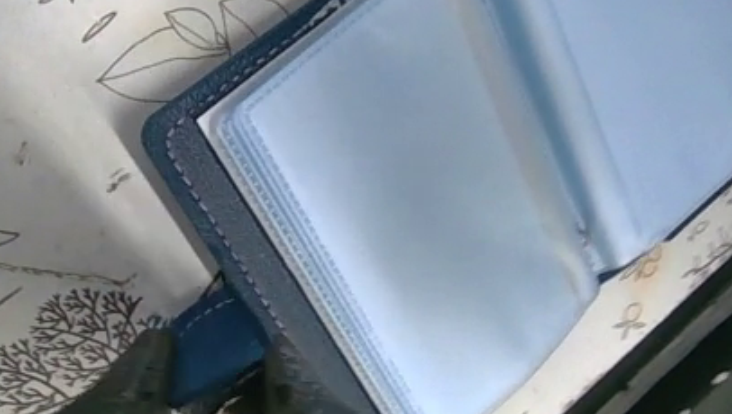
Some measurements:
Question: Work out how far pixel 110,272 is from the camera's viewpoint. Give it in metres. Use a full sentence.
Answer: Pixel 110,272 lies at roughly 0.143 metres from the camera.

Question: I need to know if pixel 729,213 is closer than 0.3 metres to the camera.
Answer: Yes.

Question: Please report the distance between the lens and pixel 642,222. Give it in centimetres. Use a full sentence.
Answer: In camera coordinates, pixel 642,222 has a depth of 19.6 centimetres.

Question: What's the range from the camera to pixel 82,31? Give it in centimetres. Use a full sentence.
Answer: From the viewpoint of this photo, pixel 82,31 is 13.2 centimetres away.

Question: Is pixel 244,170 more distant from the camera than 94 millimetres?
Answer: Yes.

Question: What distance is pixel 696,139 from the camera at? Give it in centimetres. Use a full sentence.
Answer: The z-distance from the camera to pixel 696,139 is 20.2 centimetres.

